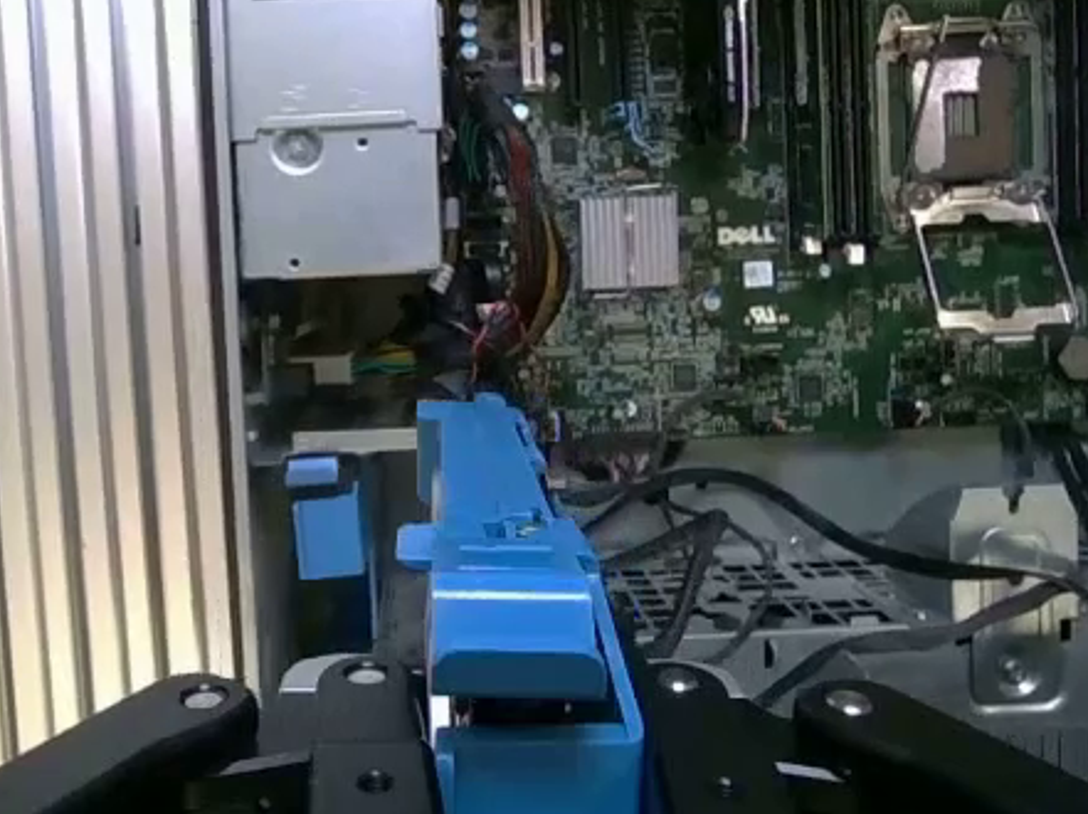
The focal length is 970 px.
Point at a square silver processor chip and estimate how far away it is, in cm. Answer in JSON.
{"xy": [627, 230], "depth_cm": 44.0}
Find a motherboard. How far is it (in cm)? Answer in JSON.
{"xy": [820, 62], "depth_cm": 43.8}
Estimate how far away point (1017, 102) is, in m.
0.440
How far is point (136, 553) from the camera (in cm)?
47.5
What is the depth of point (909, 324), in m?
0.447
